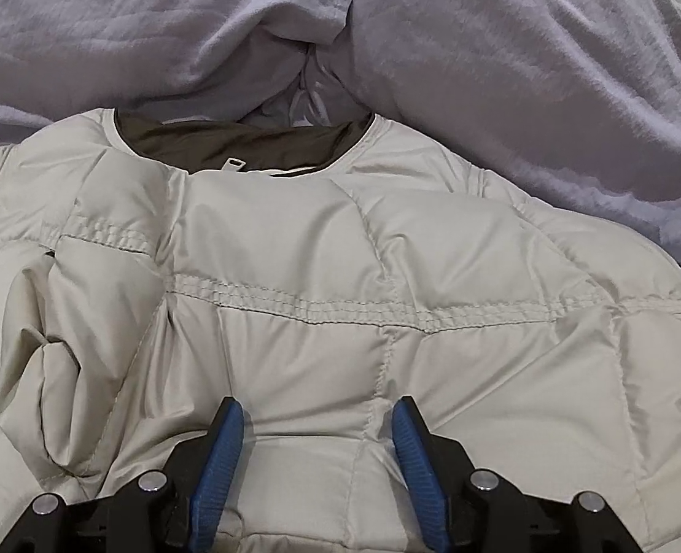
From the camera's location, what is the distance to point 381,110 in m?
0.269

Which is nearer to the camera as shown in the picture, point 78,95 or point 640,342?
point 640,342

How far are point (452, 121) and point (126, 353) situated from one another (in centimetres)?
25.4

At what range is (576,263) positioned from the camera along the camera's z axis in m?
0.151

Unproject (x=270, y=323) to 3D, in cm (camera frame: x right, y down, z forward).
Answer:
(-2.3, 1.5, 12.0)

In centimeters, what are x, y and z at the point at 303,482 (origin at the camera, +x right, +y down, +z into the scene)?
(-1.0, 5.6, 9.1)

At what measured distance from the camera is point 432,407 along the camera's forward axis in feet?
0.366

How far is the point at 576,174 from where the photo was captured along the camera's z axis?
0.255 meters

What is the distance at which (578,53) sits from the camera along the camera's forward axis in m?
0.194

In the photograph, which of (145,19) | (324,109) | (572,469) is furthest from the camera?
(324,109)

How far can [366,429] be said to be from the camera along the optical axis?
10.6 cm

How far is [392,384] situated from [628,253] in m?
0.148

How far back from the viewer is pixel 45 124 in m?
0.224

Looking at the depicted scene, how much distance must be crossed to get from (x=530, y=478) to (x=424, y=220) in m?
0.108

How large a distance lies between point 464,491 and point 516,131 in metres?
0.255

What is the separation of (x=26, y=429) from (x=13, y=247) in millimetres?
113

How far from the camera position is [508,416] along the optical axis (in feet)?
0.347

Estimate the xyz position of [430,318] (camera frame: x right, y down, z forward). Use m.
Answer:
(0.031, 0.014, 0.127)

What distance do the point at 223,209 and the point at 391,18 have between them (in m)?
0.191

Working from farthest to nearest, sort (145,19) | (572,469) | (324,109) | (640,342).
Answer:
1. (324,109)
2. (145,19)
3. (640,342)
4. (572,469)

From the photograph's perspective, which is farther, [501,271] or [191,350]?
[501,271]

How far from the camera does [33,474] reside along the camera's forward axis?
0.068 meters

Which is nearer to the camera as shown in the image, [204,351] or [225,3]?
[204,351]
